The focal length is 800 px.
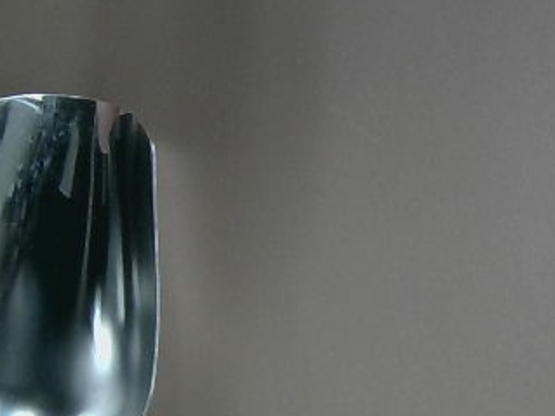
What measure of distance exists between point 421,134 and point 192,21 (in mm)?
96

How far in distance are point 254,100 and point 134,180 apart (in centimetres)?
5.4

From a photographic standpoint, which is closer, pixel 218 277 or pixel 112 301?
pixel 112 301

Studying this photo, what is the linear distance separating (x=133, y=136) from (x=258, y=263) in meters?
0.07

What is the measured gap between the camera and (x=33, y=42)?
12.67 inches

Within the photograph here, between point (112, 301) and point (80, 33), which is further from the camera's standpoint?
point (80, 33)

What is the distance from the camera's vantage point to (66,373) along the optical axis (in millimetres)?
289

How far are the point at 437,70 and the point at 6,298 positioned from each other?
177 millimetres

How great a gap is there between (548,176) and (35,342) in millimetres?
199

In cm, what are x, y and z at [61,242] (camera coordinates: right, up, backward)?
(-7.6, -1.3, -29.7)

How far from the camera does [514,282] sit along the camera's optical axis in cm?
30.6

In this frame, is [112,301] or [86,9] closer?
[112,301]

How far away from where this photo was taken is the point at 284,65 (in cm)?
31.2

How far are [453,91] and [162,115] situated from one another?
0.364 feet

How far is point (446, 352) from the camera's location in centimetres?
30.9

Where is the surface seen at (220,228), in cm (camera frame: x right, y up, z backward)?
(-2.2, -0.8, -31.7)

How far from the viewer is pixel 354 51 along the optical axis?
31.0 cm

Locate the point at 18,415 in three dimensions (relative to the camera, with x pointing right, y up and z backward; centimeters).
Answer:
(-9.0, -7.3, -28.8)

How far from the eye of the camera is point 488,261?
30.7cm

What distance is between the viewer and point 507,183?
305 millimetres

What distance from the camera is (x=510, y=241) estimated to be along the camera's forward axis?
1.002 ft
